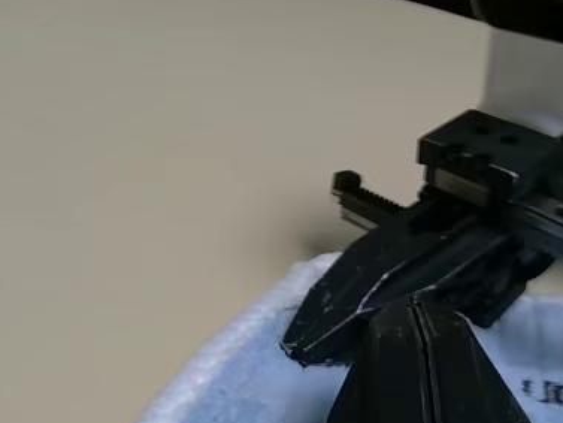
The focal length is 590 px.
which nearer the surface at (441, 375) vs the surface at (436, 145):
The surface at (441, 375)
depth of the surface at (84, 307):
21 cm
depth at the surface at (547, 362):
19 cm
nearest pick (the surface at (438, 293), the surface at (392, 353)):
The surface at (392, 353)
